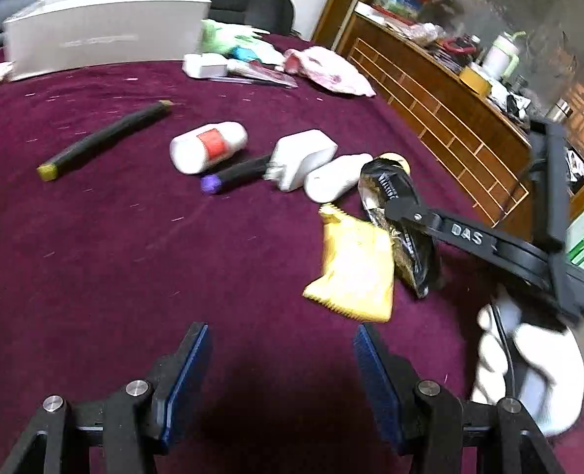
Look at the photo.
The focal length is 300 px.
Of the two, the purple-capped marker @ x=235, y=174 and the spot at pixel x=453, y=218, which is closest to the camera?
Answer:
spot at pixel x=453, y=218
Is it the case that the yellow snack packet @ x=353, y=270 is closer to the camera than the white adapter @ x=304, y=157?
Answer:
Yes.
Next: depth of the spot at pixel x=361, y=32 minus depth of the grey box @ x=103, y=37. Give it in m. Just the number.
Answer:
0.811
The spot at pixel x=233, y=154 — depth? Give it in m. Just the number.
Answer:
0.251
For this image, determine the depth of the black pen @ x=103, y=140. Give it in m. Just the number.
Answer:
0.213
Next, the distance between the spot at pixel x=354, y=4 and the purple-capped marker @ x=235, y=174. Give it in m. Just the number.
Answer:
1.518
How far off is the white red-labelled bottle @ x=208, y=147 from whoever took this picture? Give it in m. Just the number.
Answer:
0.222
